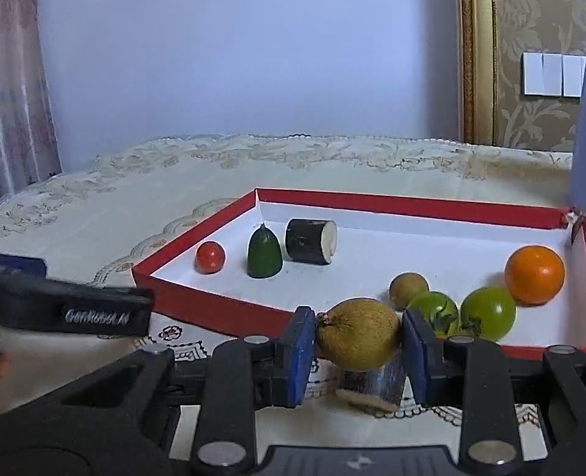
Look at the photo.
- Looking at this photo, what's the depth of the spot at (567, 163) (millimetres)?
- Estimated at 567 mm.
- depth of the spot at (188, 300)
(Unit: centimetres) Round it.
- Depth: 31 cm.
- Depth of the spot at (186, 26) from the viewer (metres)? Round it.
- About 1.09 m from the camera.
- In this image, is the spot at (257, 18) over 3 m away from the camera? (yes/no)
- No
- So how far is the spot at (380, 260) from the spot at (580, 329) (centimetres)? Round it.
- That's roughly 17 cm.
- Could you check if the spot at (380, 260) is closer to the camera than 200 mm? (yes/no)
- No
